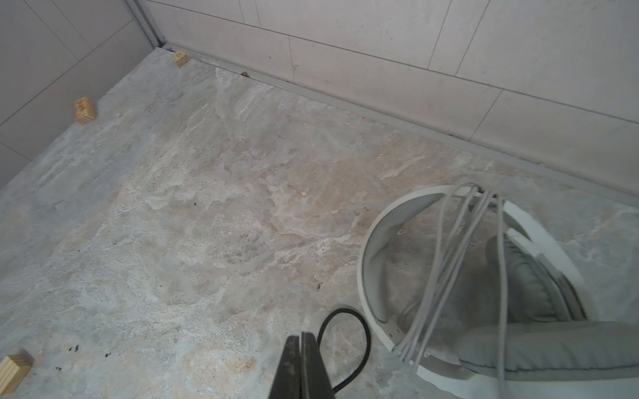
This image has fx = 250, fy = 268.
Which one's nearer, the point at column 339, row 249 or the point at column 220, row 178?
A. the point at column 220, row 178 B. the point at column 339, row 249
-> B
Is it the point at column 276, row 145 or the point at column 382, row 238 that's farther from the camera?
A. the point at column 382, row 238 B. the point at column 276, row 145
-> B
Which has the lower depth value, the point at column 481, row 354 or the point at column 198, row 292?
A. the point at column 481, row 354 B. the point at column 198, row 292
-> A
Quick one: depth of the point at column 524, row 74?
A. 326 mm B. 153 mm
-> A
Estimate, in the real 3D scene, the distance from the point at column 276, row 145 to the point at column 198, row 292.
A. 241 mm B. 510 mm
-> A
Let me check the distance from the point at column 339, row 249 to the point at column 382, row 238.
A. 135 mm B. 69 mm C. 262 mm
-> B
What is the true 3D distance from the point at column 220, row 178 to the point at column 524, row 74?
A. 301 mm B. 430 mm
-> B
